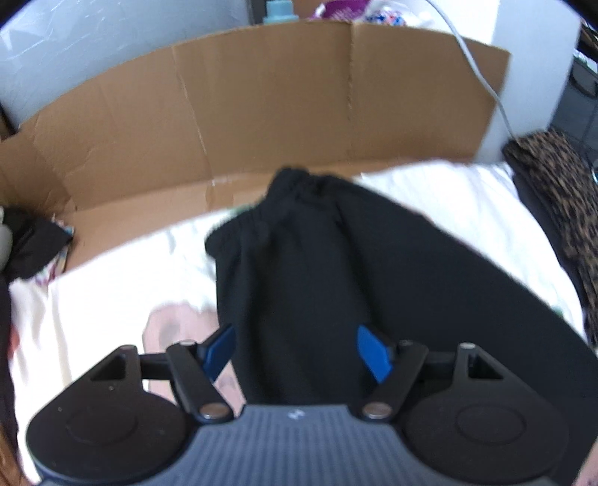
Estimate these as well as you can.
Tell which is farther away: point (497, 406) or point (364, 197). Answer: Point (364, 197)
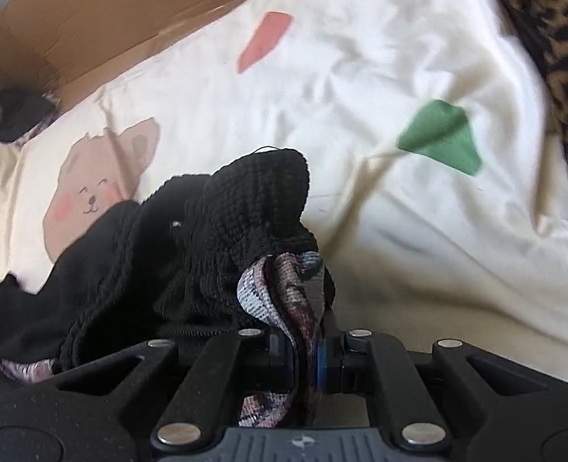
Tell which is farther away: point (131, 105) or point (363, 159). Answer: Point (131, 105)
